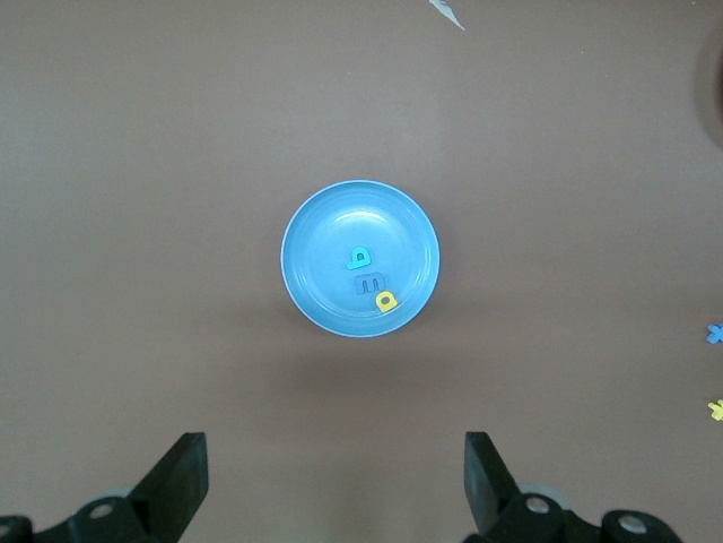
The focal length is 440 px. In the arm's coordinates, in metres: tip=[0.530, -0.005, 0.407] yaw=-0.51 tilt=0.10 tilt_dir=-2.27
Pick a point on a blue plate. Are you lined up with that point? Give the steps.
Blue plate: at (359, 248)
Where the gripper would land: (363, 266)
Error right in the image ≈ -0.004 m
Error up in the image ≈ 0.023 m
Image right, in the arm's axes = (cos(yaw), sin(yaw)) = (cos(-0.51), sin(-0.51)) = (0.873, -0.488)
Image up, in the arm's axes = (-sin(yaw), cos(yaw)) = (0.488, 0.873)
Move = error right × image right + error up × image up = -0.004 × (0.873, -0.488) + 0.023 × (0.488, 0.873) = (0.008, 0.022) m
Goal = tip + move = (0.530, -0.005) + (0.008, 0.022) = (0.538, 0.017) m
Length of the move = √(0.008² + 0.022²) = 0.023 m
Lined up (within 0.02 m)? 0.023 ≥ 0.02, so no
